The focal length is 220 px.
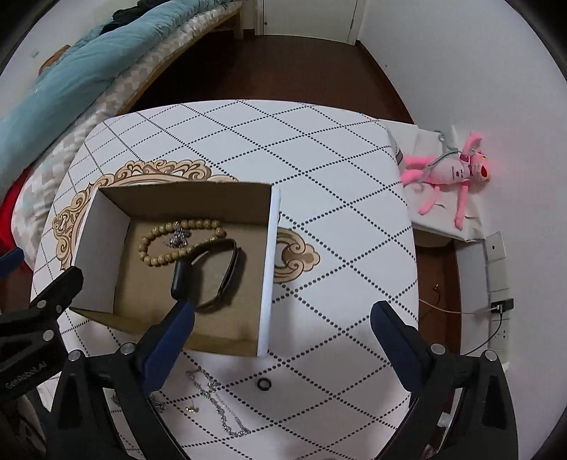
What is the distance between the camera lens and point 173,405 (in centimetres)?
15.3

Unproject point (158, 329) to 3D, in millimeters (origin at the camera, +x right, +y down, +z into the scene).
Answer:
(-52, 37, 75)

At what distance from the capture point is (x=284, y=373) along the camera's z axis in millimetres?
173

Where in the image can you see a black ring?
(264, 384)

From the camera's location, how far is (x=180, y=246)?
20.5cm

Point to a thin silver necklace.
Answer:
(218, 407)

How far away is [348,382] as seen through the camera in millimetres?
171

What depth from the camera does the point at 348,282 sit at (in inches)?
8.04

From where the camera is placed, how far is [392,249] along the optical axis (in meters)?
0.217

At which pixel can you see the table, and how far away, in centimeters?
[248, 149], 25.3 centimeters

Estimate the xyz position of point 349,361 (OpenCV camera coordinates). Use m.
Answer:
(0.065, 0.115, 0.179)

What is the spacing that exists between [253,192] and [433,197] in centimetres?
62.8

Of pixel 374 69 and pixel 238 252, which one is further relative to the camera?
pixel 374 69

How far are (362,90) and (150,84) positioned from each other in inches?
44.86

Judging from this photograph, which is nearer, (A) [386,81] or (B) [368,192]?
(B) [368,192]

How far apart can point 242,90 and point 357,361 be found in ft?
4.040

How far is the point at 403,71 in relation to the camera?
0.808 m

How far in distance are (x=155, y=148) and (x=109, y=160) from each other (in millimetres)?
91

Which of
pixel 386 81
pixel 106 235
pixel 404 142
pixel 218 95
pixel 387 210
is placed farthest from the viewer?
pixel 386 81

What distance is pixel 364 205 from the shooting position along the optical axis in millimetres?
234
